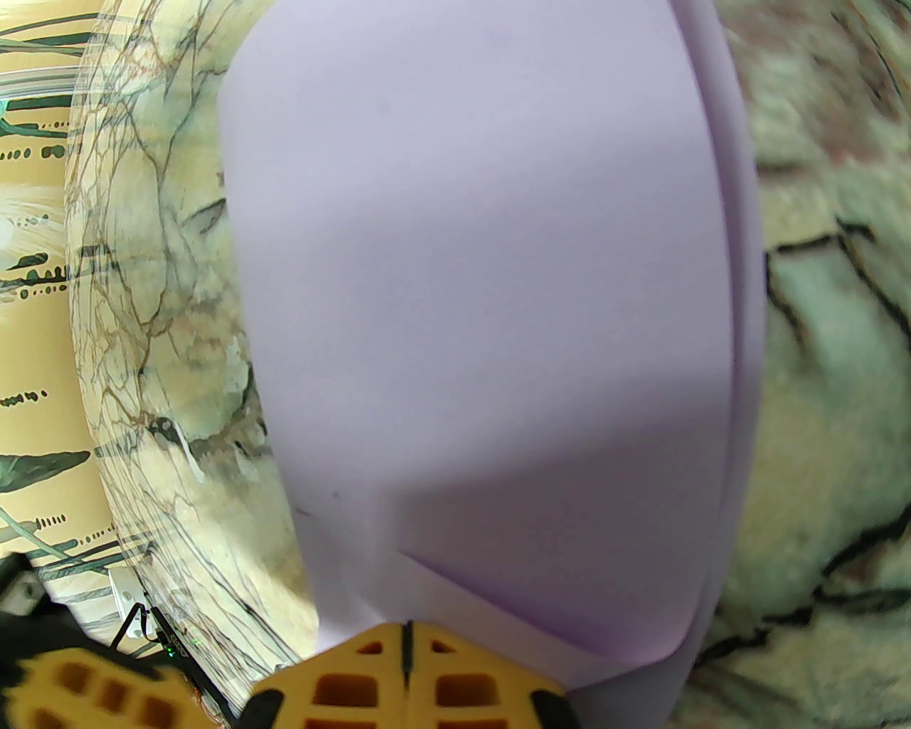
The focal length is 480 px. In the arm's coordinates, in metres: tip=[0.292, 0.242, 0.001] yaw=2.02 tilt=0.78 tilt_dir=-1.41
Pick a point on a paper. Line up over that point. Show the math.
Paper: pixel (492, 340)
Where the gripper would land: (423, 606)
Error right in the image ≈ 0.013 m
Error up in the image ≈ 0.058 m
Image right, in the arm's axes = (cos(yaw), sin(yaw)) = (cos(2.02), sin(2.02)) = (-0.434, 0.901)
Image up, in the arm's axes = (-sin(yaw), cos(yaw)) = (-0.901, -0.434)
Move = error right × image right + error up × image up = 0.013 × (-0.434, 0.901) + 0.058 × (-0.901, -0.434) = (-0.058, -0.013) m
New position = tip + move = (0.292, 0.242) + (-0.058, -0.013) = (0.234, 0.229) m
Distance to move = √((-0.058)² + (-0.013)²) = 0.059 m
Lined up before the move (within 0.02 m)? 0.059 ≥ 0.02, so no
